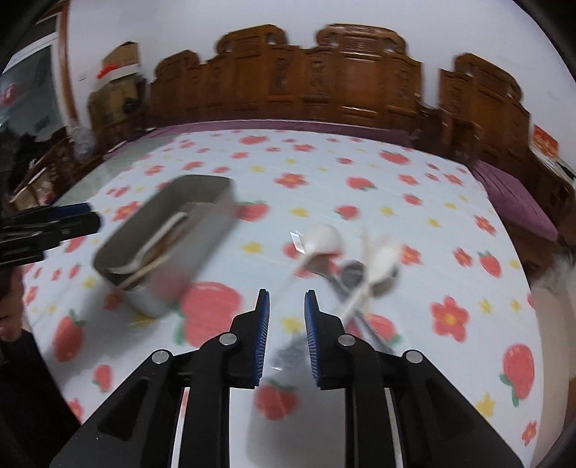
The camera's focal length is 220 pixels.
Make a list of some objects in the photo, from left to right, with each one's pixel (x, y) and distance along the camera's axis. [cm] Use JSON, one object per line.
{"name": "wooden chopstick", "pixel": [132, 279], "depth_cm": 24.1}
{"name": "white plastic spoon", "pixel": [136, 262], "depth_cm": 26.1}
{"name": "gray metal box", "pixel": [154, 296], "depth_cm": 18.5}
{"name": "white plastic spoon", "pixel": [322, 239], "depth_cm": 25.0}
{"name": "carved wooden sofa", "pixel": [365, 76], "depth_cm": 90.0}
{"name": "white plastic spoon", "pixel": [387, 252], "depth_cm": 22.1}

